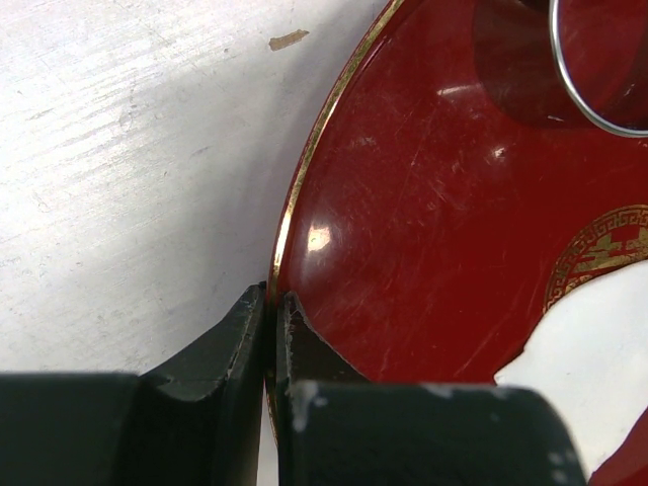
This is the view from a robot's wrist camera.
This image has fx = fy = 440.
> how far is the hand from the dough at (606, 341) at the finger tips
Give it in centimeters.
15.1 centimeters
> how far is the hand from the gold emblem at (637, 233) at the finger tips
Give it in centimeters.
15.0 centimeters
